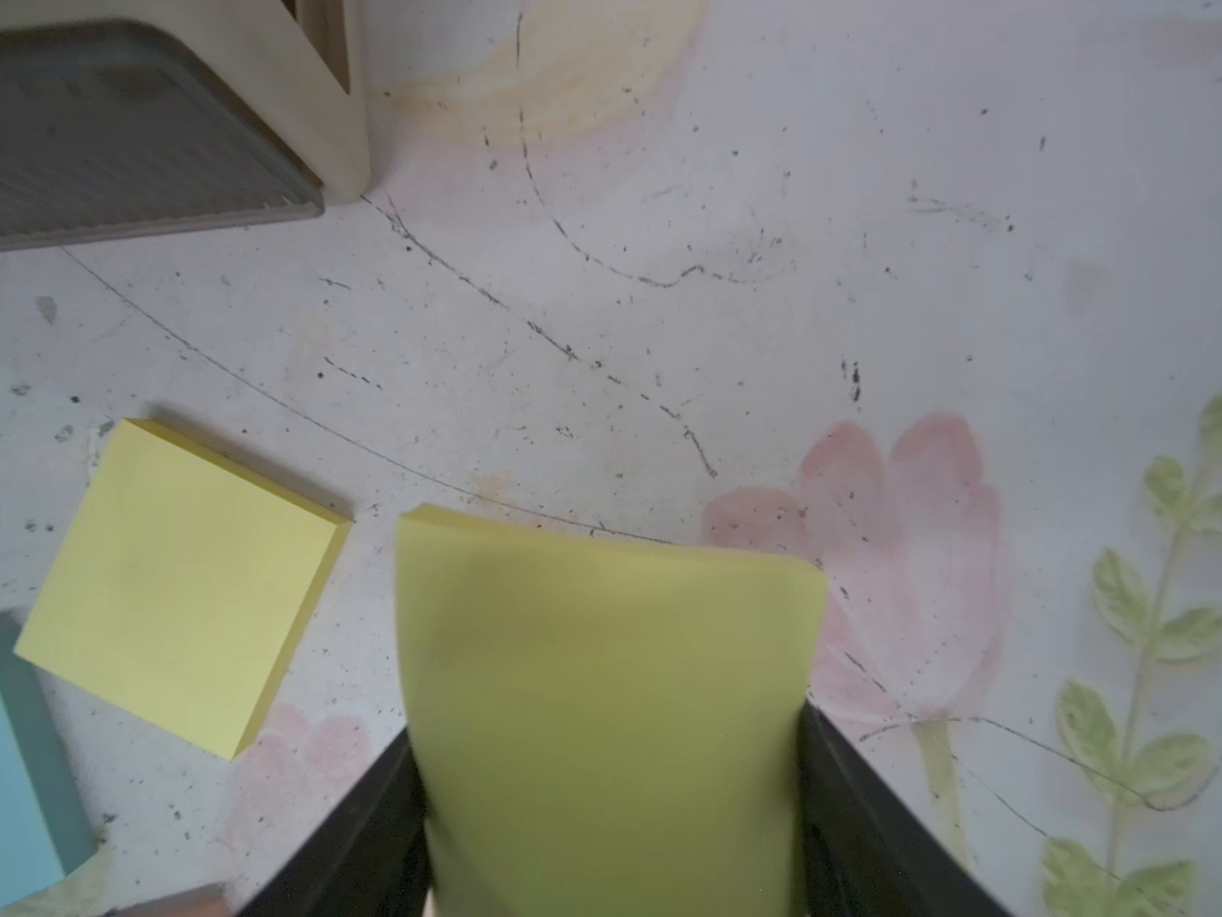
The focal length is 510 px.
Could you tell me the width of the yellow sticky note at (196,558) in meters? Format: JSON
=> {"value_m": 0.079}
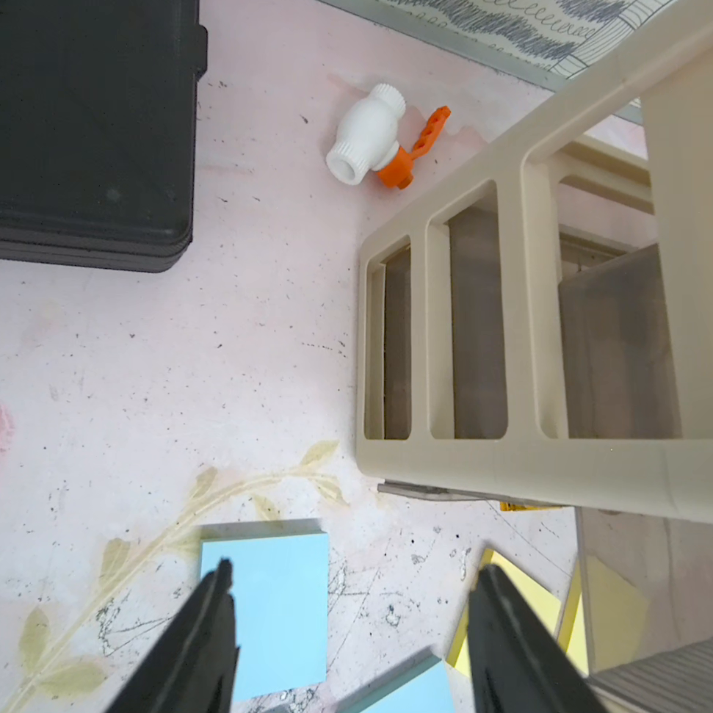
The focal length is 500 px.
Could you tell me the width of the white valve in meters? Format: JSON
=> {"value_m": 0.046}
